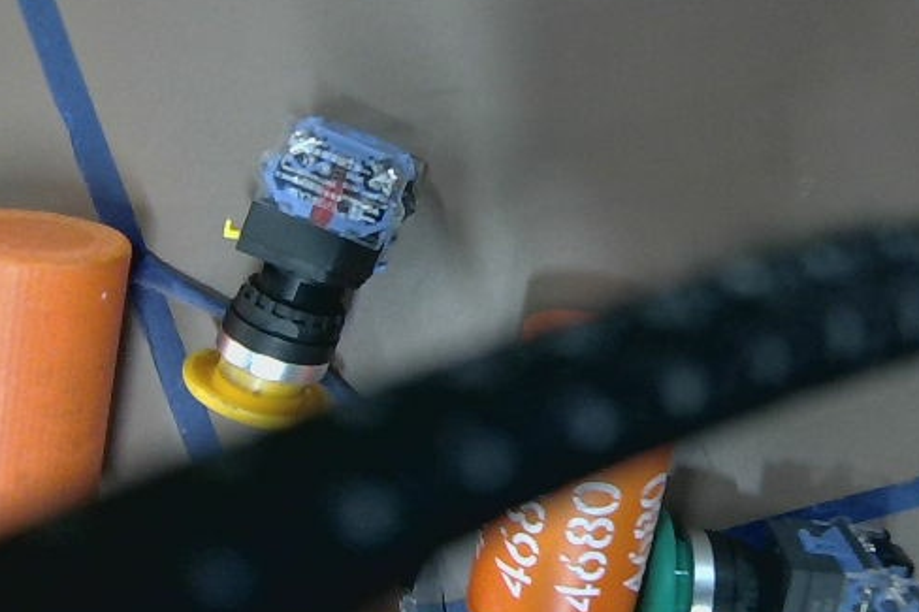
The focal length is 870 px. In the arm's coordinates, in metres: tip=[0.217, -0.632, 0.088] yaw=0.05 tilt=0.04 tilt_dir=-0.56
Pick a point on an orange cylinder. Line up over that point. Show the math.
Orange cylinder: at (53, 270)
Where the gripper would land: (622, 369)
Gap right in the image ≈ -0.138 m
Gap up in the image ≈ 0.042 m
Image right, in the arm's axes = (cos(yaw), sin(yaw)) = (cos(0.05), sin(0.05)) = (0.999, 0.050)
Image up, in the arm's axes = (-sin(yaw), cos(yaw)) = (-0.050, 0.999)
Move = gap right · image right + gap up · image up = -0.138 · (0.999, 0.050) + 0.042 · (-0.050, 0.999) = (-0.140, 0.035) m
Target = tip + move = (0.217, -0.632) + (-0.140, 0.035) = (0.077, -0.597) m
Distance to move = √((-0.140)² + 0.035²) = 0.144 m
Already lined up (within 0.02 m)? 0.144 ≥ 0.02, so no
